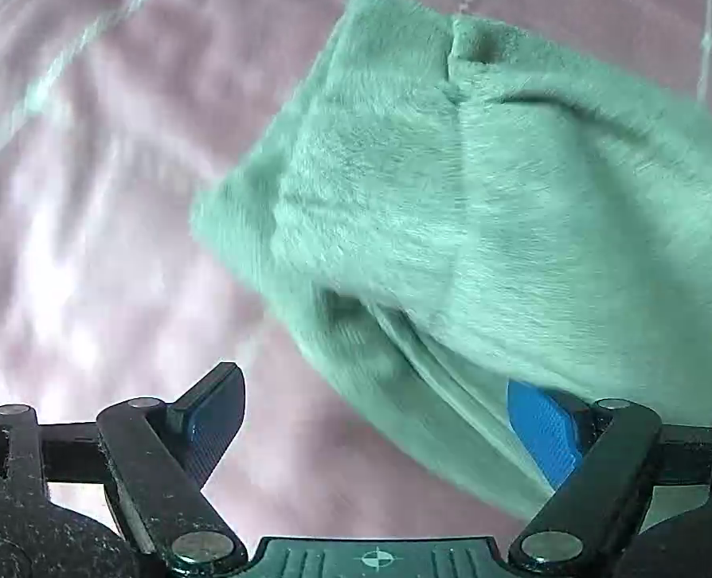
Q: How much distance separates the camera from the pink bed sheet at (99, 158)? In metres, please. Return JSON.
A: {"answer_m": 0.234}
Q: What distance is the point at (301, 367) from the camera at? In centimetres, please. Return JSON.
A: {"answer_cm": 21.7}
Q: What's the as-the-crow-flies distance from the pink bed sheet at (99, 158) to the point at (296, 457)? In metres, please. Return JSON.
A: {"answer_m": 0.148}
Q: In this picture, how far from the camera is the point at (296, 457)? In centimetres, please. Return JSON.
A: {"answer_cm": 20.5}
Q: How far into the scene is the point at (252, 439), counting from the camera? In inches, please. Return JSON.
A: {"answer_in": 8.1}
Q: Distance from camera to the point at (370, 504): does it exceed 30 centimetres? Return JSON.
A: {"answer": false}
